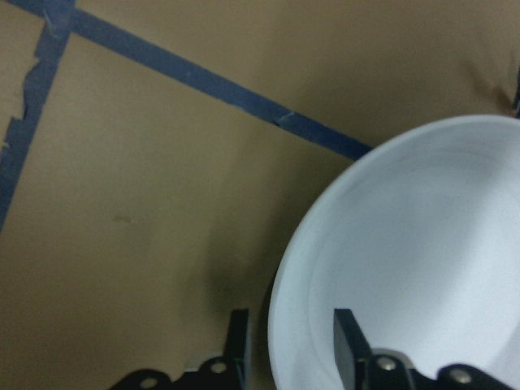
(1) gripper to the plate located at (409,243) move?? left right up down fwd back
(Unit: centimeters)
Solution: right 6.9, up 2.6, forward 5.3
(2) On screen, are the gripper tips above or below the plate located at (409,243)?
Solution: below
